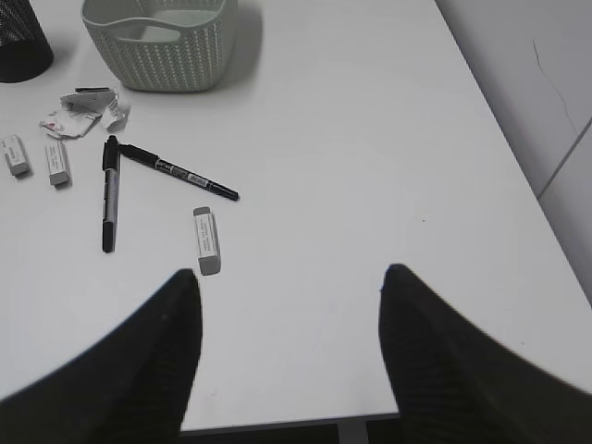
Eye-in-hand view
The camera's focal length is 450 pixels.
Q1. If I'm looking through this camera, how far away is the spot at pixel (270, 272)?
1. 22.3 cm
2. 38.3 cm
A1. 2

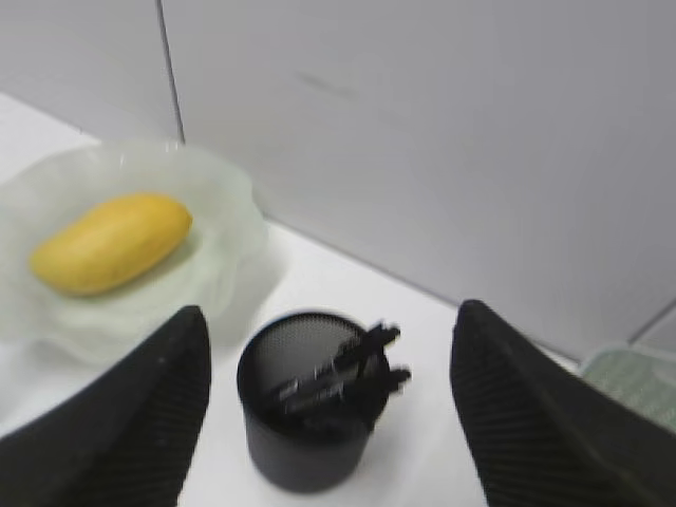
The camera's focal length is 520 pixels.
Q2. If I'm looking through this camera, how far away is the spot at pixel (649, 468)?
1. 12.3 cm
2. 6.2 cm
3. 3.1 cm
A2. 2

